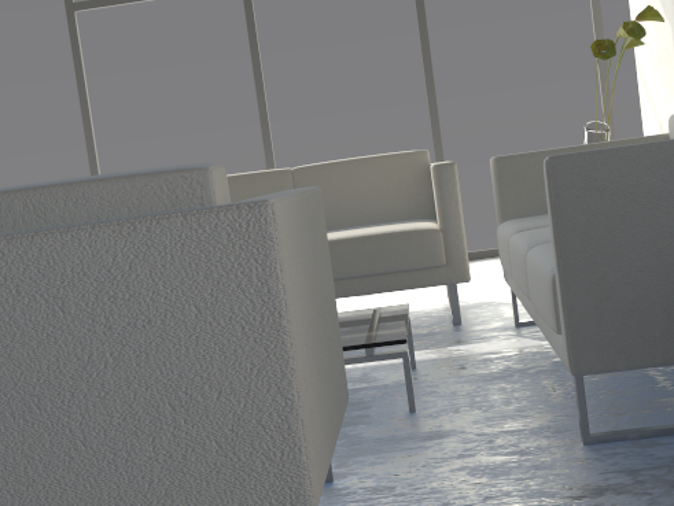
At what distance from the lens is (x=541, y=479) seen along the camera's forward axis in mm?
2264

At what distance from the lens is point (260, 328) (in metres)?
1.64

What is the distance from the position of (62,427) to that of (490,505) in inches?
32.6

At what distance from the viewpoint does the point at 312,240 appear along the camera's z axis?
2089 millimetres

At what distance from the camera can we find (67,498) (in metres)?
1.68

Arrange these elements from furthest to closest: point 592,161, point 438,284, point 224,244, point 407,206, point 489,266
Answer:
point 489,266, point 407,206, point 438,284, point 592,161, point 224,244

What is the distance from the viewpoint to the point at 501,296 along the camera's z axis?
511 cm

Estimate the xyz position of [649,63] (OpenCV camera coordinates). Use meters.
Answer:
(1.39, -0.84, 5.48)

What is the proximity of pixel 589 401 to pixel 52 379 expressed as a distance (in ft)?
5.16

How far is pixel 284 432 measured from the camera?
65.0 inches

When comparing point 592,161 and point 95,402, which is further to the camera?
point 592,161

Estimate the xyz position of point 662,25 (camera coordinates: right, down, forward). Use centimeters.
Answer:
(135, -95, 512)

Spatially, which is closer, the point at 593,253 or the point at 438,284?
the point at 593,253

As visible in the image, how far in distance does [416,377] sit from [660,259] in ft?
4.02

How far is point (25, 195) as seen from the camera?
1715 mm

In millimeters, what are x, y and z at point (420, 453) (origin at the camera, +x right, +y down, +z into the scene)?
(178, 427, 2586)

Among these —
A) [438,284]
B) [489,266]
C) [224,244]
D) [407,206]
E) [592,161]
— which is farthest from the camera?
[489,266]

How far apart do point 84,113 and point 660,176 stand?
5.15m

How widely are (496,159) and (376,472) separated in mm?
1915

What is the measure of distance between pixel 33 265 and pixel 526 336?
2.55 meters

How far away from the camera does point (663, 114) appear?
5.31 meters

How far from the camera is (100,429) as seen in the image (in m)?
1.67
